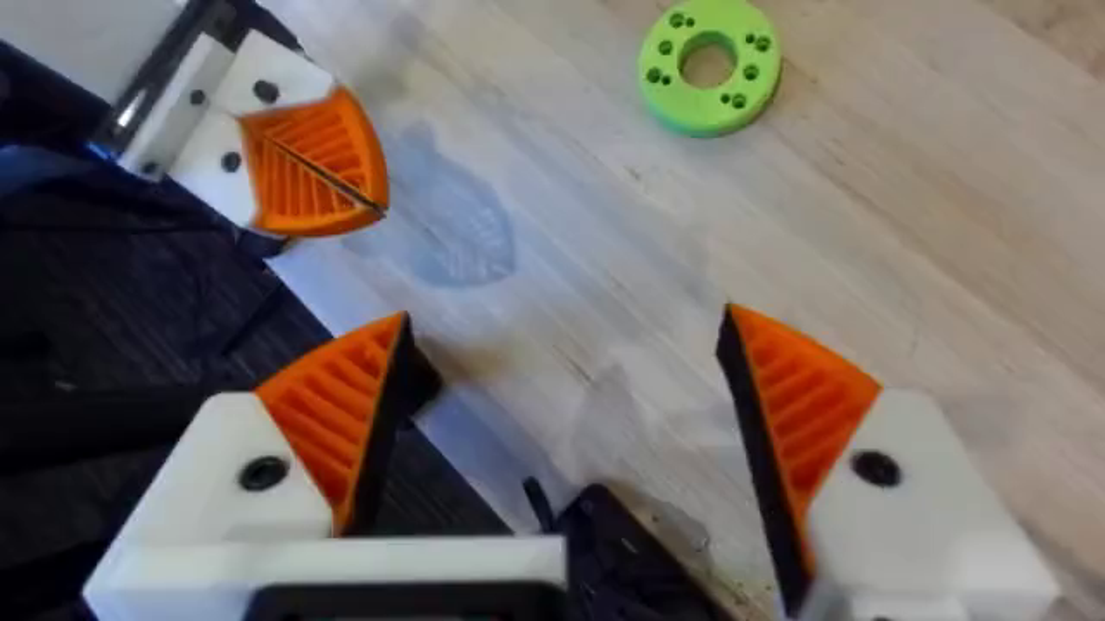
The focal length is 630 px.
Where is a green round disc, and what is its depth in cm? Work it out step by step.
Pixel: (712, 111)
Opposite edges: (637, 68), (779, 68)
Apparent span = 779 - 637 = 142 px
Actual span ≈ 8.8 cm
Depth = focal length · actual span / apparent span = 630 · 8.8 / 142 = 39.0 cm
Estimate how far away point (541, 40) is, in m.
0.454
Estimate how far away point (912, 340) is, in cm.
38.2
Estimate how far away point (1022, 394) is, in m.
0.366
